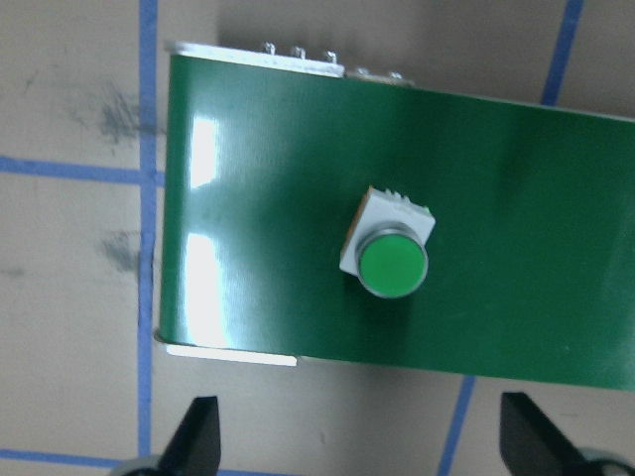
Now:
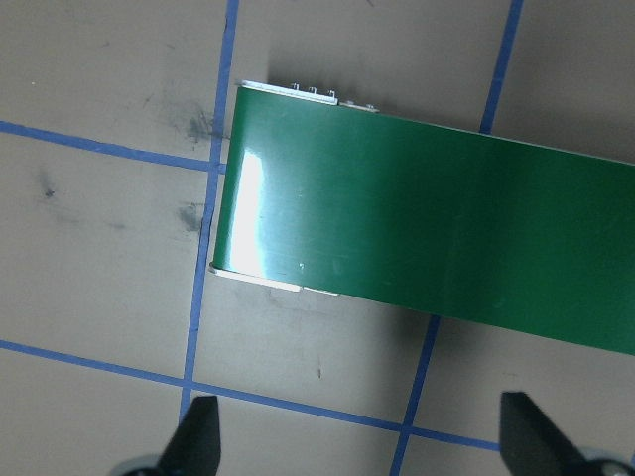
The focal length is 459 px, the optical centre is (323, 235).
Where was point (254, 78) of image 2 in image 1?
[197, 38]
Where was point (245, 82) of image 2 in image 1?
[183, 46]
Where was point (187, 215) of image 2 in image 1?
[115, 250]
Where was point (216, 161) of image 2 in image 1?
[151, 168]
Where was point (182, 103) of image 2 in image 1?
[85, 82]
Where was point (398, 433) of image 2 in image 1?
out of view
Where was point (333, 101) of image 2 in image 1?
[336, 71]
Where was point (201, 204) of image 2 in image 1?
[135, 233]
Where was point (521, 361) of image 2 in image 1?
[581, 400]
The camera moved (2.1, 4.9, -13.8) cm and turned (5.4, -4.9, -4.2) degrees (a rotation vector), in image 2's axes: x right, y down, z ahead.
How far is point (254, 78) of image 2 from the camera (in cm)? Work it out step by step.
Match in image 1: (197, 38)
Lens distortion: small
Without the rotation = (197, 38) rotated by (-5.4, 4.9, 4.2) degrees = (254, 84)
Disparity in y = 84 - 78 = 6 px, too small to triangulate
Depth by eye ≈ 42.2 cm
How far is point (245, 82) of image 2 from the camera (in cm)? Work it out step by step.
Match in image 1: (183, 46)
Lens distortion: small
Without the rotation = (183, 46) rotated by (-5.4, 4.9, 4.2) degrees = (241, 90)
Disparity in y = 90 - 82 = 8 px, too small to triangulate
Depth by eye ≈ 35.6 cm
